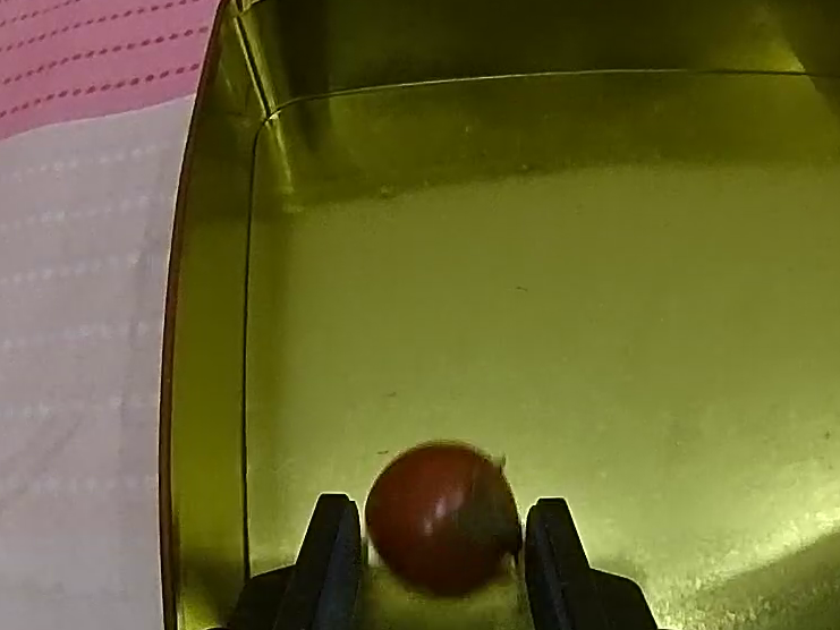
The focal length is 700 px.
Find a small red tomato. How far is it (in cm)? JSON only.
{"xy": [441, 514], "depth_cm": 10.6}
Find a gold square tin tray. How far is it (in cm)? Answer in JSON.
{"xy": [662, 294], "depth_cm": 16.5}
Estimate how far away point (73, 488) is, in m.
0.147
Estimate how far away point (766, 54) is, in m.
0.188
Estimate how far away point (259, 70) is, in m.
0.168
